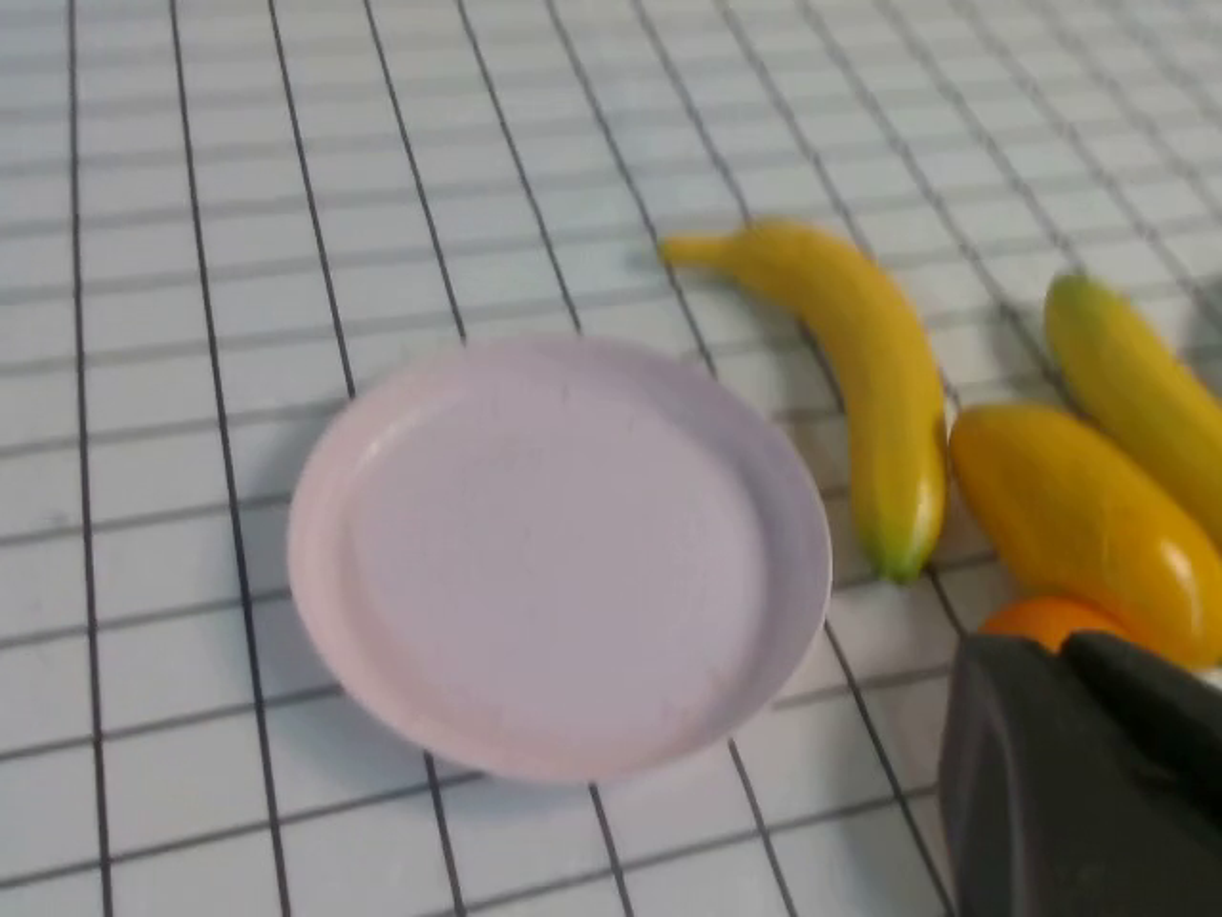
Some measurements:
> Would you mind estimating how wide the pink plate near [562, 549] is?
183 mm
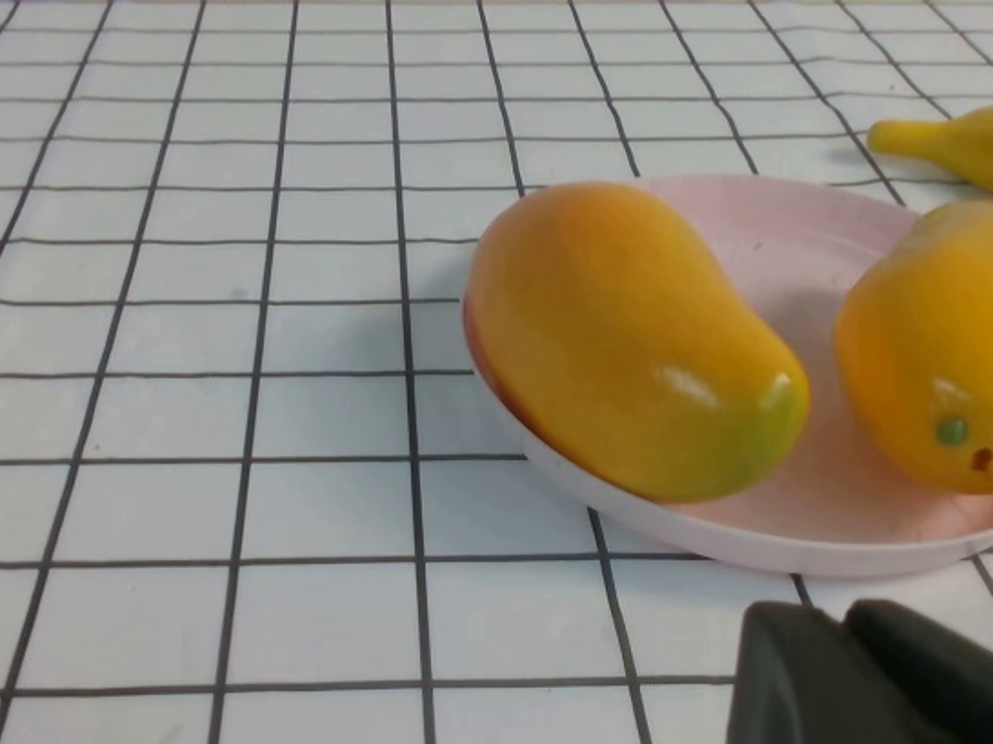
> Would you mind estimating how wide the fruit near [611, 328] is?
62 mm
